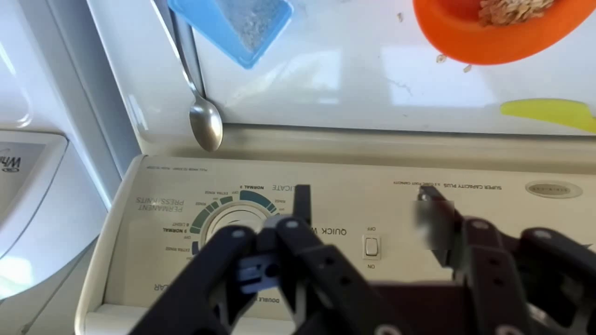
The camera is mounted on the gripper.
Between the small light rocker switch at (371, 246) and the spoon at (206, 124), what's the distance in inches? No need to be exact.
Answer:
8
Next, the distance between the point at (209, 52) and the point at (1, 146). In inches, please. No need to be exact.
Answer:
11
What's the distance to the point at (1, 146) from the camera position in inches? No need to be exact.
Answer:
15
